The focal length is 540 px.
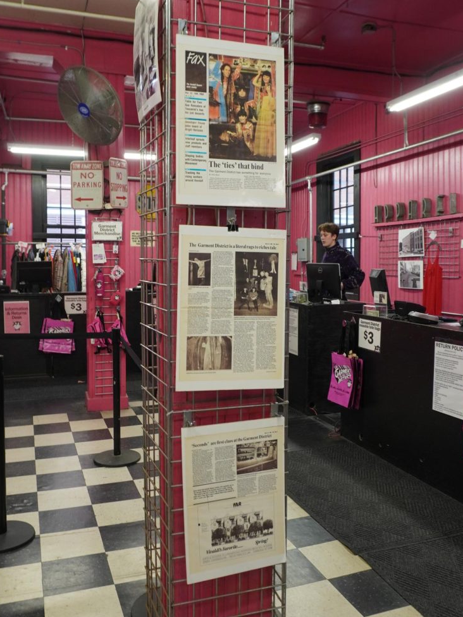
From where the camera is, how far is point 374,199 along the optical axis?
7992 mm

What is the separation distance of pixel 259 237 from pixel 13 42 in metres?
5.00

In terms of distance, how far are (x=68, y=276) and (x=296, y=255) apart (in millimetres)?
4534

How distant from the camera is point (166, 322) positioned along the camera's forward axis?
159cm

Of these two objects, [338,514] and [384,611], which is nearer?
[384,611]

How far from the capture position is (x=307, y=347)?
4.86 meters

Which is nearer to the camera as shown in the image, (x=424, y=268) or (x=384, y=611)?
(x=384, y=611)

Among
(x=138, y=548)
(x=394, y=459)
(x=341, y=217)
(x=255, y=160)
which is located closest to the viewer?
(x=255, y=160)

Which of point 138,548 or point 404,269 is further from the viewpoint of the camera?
point 404,269

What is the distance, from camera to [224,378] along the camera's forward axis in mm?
1581

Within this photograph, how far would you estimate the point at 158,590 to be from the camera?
192 cm

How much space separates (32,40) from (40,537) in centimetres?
466

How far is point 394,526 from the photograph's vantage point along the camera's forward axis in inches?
115

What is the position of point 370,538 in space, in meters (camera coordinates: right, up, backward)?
(0.71, -1.18, -2.79)

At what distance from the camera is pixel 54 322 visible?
6.59m

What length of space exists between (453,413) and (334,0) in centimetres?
412

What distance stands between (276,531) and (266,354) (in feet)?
1.86

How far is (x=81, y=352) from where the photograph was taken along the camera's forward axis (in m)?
6.90

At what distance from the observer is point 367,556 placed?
2.62 metres

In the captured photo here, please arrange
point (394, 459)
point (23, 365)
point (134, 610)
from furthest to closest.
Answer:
point (23, 365) > point (394, 459) > point (134, 610)

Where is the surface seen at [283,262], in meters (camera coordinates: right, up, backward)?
(0.15, 0.14, -1.60)

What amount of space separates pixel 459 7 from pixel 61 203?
7754 mm

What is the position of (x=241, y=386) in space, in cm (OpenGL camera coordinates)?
(3, -23, -160)
